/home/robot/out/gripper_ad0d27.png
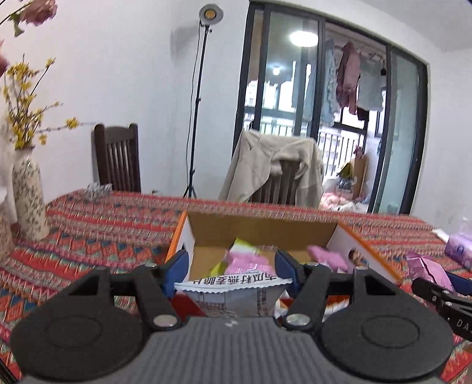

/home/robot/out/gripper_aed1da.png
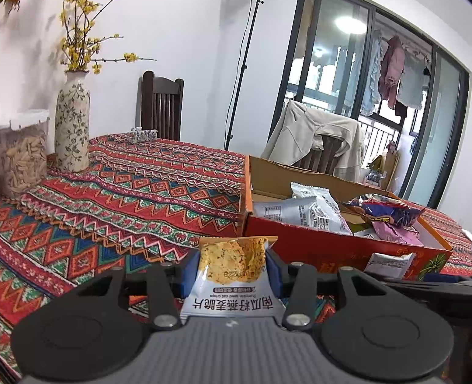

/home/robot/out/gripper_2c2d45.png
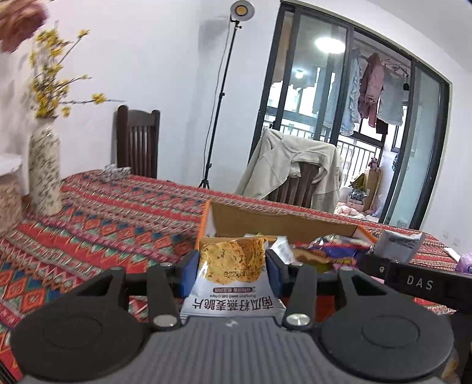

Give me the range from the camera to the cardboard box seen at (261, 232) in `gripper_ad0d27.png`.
about 0.444 meters

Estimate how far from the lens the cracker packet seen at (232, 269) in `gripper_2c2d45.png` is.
about 0.130 meters

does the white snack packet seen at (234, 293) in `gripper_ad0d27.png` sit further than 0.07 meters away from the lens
yes

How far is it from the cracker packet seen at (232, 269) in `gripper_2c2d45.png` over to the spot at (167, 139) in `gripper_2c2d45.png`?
about 1.408 meters

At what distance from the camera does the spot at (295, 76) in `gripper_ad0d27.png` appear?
about 1.959 meters

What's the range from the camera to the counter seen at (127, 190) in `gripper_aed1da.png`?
about 0.337 meters

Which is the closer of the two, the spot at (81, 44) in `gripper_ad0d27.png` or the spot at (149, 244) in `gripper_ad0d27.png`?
the spot at (149, 244) in `gripper_ad0d27.png`

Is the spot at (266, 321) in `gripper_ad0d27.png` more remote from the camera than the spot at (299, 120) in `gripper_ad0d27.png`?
no

